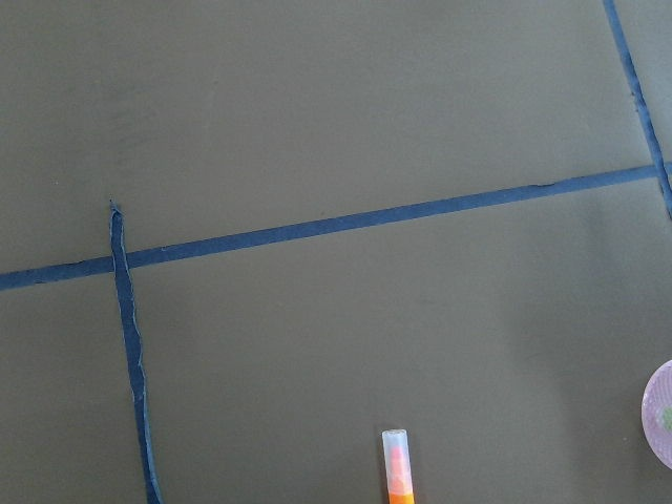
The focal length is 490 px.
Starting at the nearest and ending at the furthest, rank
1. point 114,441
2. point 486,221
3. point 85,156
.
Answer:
point 114,441, point 85,156, point 486,221

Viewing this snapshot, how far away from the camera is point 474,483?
12.62 inches

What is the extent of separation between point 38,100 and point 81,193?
6.9 cm

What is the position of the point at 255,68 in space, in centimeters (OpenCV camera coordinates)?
(-5.7, -13.0, 34.2)

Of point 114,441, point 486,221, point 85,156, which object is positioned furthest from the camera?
point 486,221

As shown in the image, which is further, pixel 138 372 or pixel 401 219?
pixel 401 219

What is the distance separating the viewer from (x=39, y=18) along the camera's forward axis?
1.061ft

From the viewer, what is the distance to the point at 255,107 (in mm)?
338

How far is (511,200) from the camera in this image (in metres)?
0.357

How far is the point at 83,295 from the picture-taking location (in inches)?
11.89

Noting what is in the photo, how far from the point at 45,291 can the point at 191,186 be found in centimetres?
10.9

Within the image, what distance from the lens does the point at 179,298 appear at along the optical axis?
311 millimetres

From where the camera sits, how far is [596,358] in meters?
0.348

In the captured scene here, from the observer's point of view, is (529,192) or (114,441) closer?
(114,441)

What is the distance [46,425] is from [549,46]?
44.0 cm

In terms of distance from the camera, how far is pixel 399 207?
34.3 centimetres

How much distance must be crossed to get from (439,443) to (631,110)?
297 millimetres

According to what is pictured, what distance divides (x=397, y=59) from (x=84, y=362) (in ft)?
0.969

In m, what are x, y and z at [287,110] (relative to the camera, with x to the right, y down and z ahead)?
(-0.034, -0.101, 0.341)

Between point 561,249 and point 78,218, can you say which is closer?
point 78,218

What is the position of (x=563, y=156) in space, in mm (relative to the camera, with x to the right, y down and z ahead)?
(171, -74, 369)

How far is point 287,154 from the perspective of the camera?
0.336m
